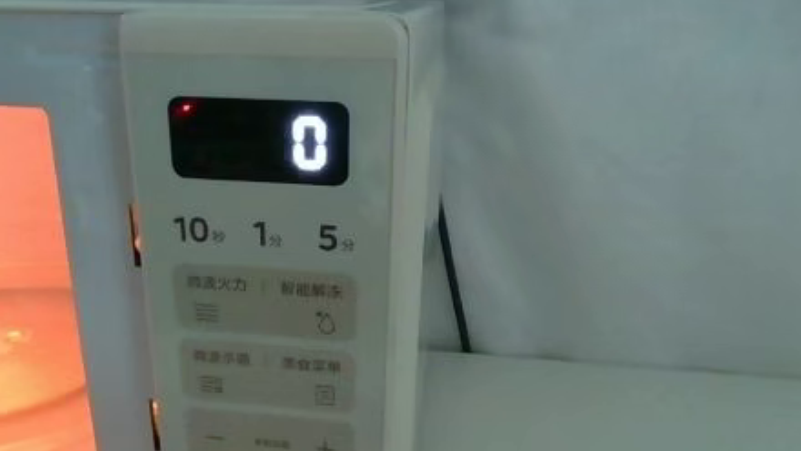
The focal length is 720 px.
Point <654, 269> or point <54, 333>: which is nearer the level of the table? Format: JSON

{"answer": "point <54, 333>"}

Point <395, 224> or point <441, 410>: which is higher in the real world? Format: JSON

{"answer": "point <395, 224>"}

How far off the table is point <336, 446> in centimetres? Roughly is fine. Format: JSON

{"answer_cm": 12}

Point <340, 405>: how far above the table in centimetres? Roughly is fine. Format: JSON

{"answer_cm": 13}

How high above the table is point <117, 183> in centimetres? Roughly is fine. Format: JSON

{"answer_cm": 20}

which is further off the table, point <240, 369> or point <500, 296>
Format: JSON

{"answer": "point <240, 369>"}

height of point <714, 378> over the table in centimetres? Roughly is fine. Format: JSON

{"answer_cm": 0}

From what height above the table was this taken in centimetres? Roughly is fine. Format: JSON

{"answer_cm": 27}

